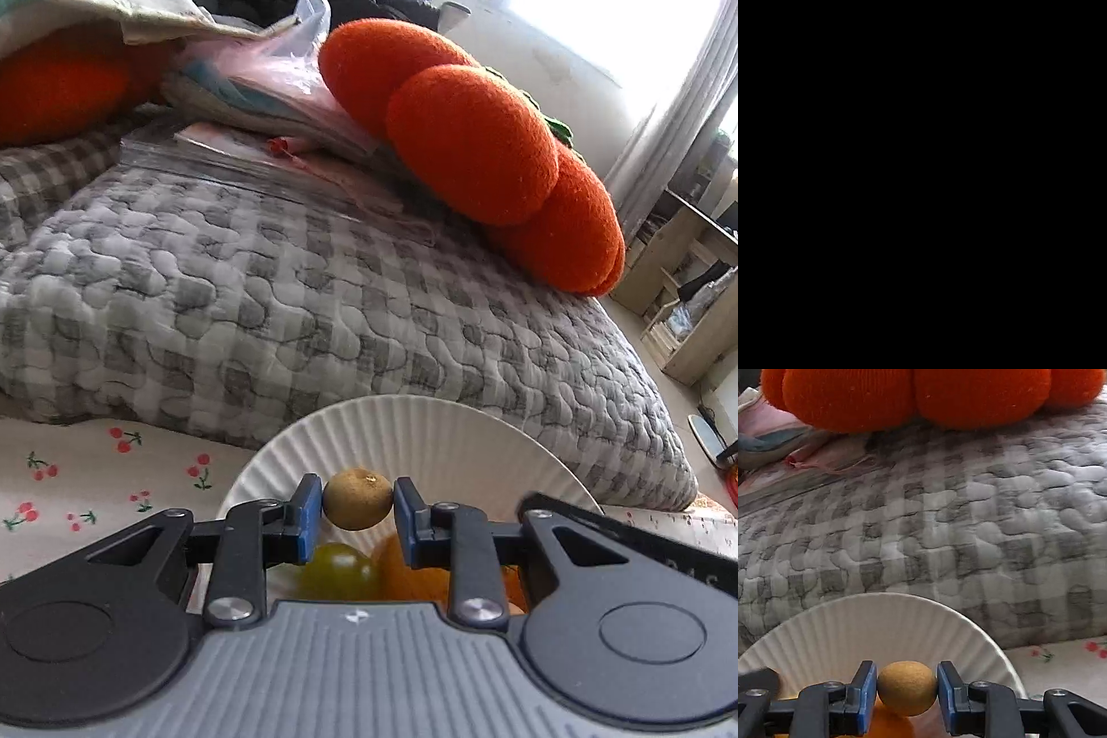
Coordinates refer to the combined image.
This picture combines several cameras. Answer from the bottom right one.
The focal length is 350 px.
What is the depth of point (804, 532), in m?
0.264
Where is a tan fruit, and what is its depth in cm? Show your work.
Location: (907, 688)
Edges: (907, 660), (907, 716)
Span in pixels = 716 - 660 = 56 px
True span ≈ 2.2 cm
Depth = focal length · true span / span in pixels = 350 · 2.2 / 56 = 13.8 cm
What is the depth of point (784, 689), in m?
0.213
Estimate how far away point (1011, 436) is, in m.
0.251
